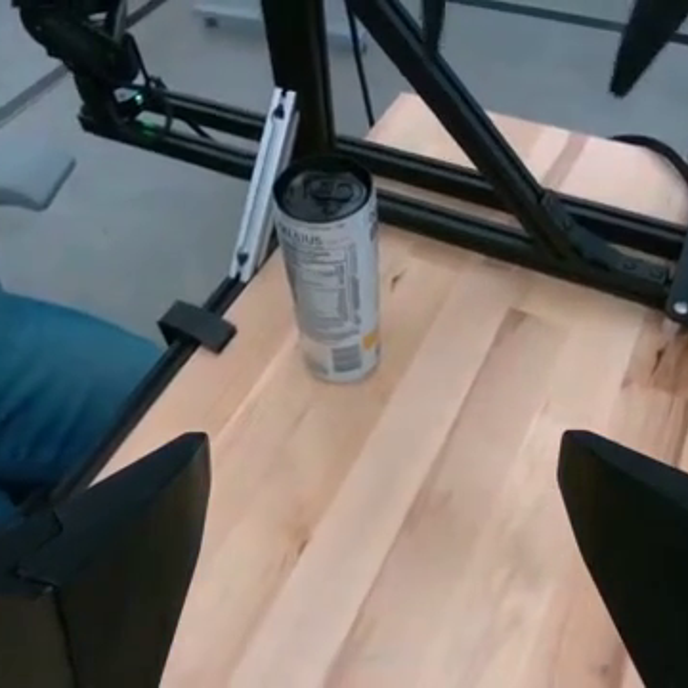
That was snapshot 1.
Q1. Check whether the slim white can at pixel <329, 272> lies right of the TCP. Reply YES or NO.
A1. NO

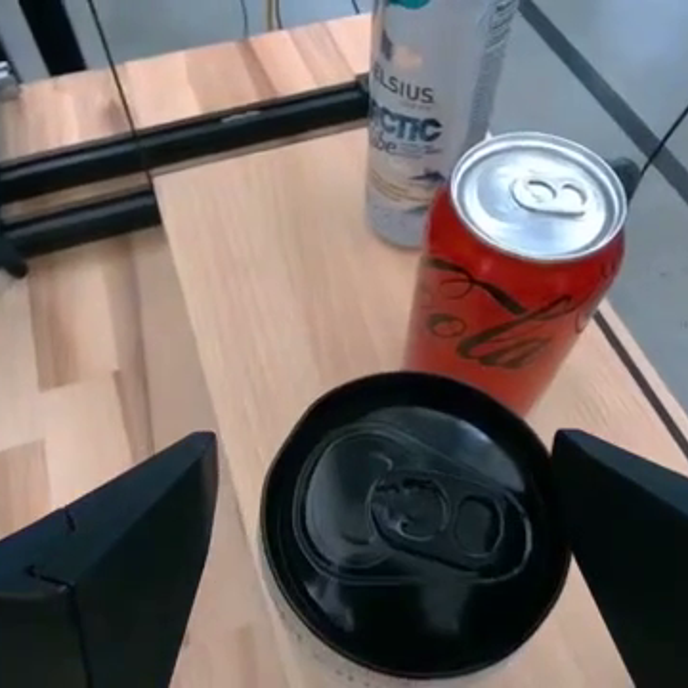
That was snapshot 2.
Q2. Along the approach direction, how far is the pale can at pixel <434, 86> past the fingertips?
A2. 176 mm

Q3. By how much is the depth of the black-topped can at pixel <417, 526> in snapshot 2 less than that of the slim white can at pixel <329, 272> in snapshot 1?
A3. 231 mm

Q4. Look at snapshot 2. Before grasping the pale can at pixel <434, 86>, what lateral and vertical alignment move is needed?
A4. Right by 29 mm and up by 67 mm

